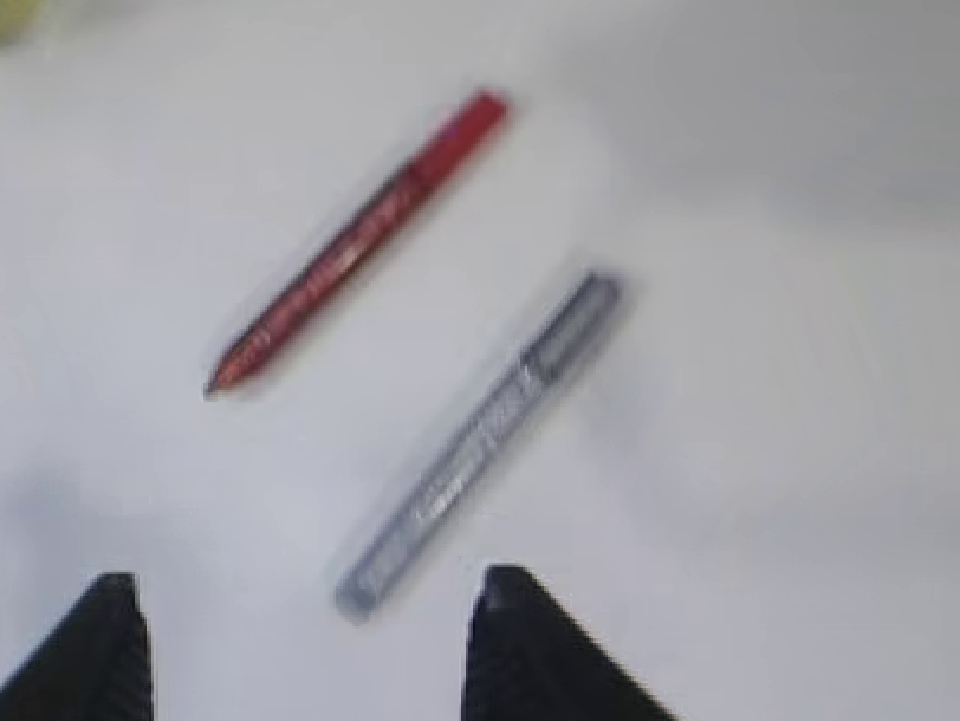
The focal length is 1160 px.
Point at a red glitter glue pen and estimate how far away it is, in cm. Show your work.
Position in the image: (426, 173)
Edges: (207, 391), (500, 99)
Size in pixels = √((500 - 207)² + (391 - 99)²) = 414 px
Actual size ≈ 13.0 cm
Distance = focal length × actual size / size in pixels = 1160 × 13.0 / 414 = 36.4 cm
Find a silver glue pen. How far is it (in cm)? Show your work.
Position in the image: (547, 369)
Edges: (345, 611), (618, 281)
Size in pixels = √((618 - 345)² + (611 - 281)²) = 428 px
Actual size ≈ 12.9 cm
Distance = focal length × actual size / size in pixels = 1160 × 12.9 / 428 = 35.0 cm
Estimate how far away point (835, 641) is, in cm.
31.6
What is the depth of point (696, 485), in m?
0.331
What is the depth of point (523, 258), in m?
0.353
